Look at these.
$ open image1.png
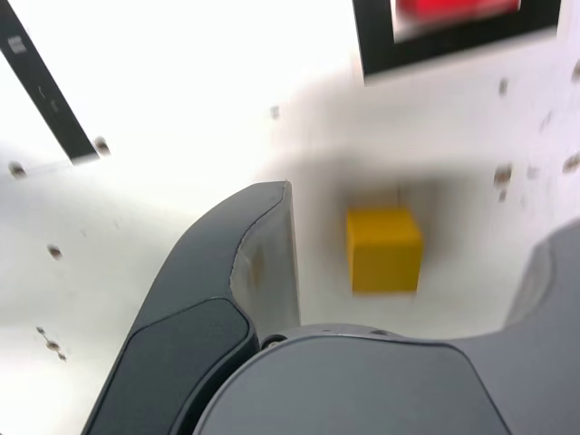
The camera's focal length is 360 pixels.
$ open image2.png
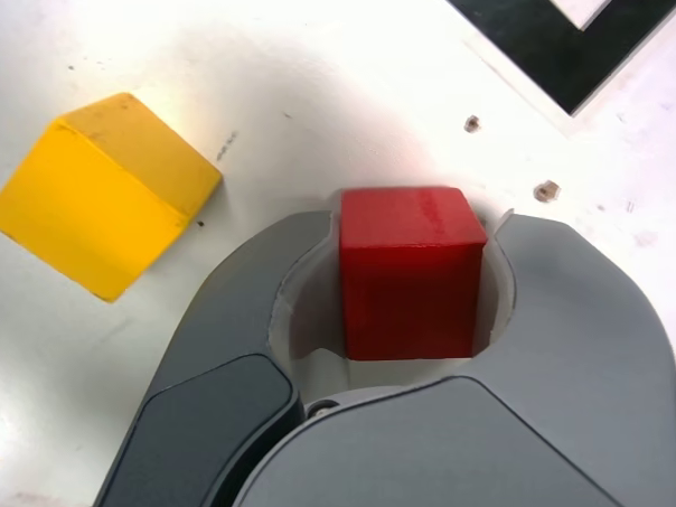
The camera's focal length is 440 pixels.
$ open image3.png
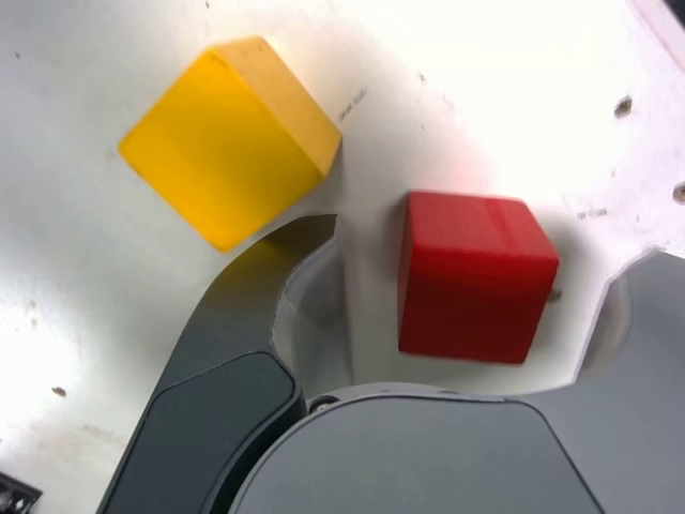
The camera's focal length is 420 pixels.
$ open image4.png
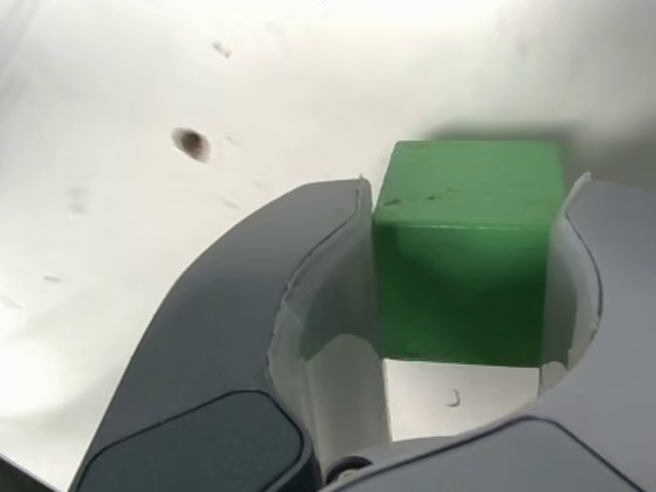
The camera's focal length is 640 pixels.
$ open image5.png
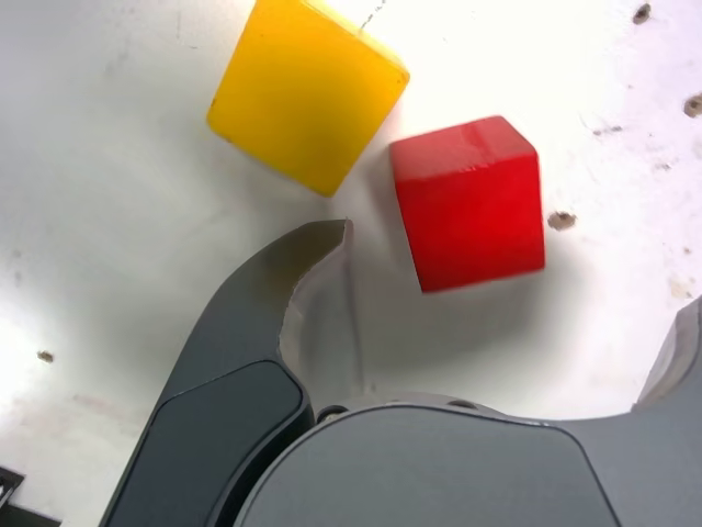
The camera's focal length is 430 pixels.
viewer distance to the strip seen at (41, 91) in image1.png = 20.4 centimetres
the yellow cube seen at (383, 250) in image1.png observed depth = 20.5 centimetres
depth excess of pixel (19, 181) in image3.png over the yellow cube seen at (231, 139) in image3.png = 6.0 centimetres
